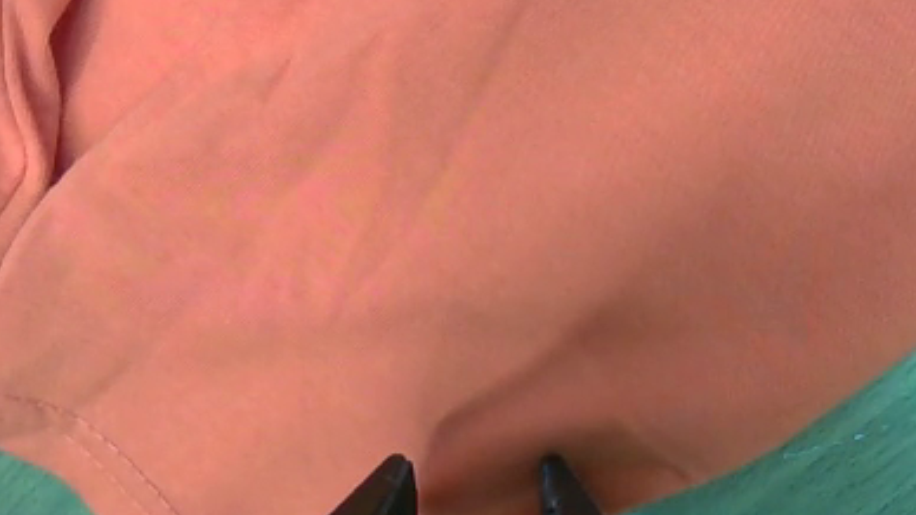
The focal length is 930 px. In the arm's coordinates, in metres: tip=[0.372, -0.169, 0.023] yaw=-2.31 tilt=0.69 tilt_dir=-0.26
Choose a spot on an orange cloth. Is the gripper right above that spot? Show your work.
Orange cloth: pixel (303, 133)
Going straight down, the gripper lands at: (481, 470)
Error right in the picture ≈ -0.029 m
Error up in the picture ≈ 0.054 m
Picture right, in the arm's axes = (cos(yaw), sin(yaw)) = (cos(-2.31), sin(-2.31)) = (-0.674, -0.739)
Picture up, in the arm's axes = (-sin(yaw), cos(yaw)) = (0.739, -0.674)
Move = error right × picture right + error up × picture up = -0.029 × (-0.674, -0.739) + 0.054 × (0.739, -0.674) = (0.059, -0.015) m
New position = tip + move = (0.372, -0.169) + (0.059, -0.015) = (0.431, -0.184) m
Length of the move = √(0.059² + (-0.015)²) = 0.061 m
Lined up (within 0.02 m)? 0.061 ≥ 0.02, so no
